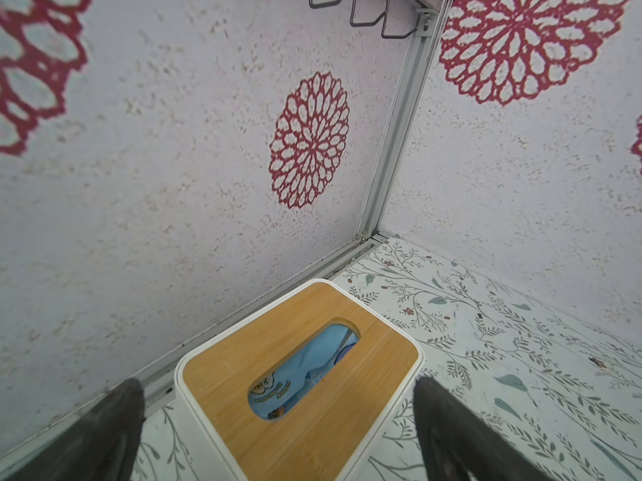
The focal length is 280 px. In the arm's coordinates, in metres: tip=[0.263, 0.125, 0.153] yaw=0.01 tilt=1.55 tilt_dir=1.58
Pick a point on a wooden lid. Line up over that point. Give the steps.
Wooden lid: at (229, 376)
Going straight down, the gripper lands: below the image
Offset right in the image ≈ -0.024 m
Offset up in the image ≈ 0.072 m
Image right, in the arm's axes = (cos(yaw), sin(yaw)) = (cos(0.01), sin(0.01)) = (1.000, 0.010)
Image up, in the arm's axes = (-sin(yaw), cos(yaw)) = (-0.010, 1.000)
Move = offset right * image right + offset up * image up = -0.024 * (1.000, 0.010) + 0.072 * (-0.010, 1.000) = (-0.025, 0.072) m
New position = tip + move = (0.263, 0.125) + (-0.025, 0.072) = (0.238, 0.197) m
Length of the move = sqrt((-0.025)^2 + 0.072^2) = 0.076 m
Lined up already (within 0.02 m)? 0.076 >= 0.02, so no
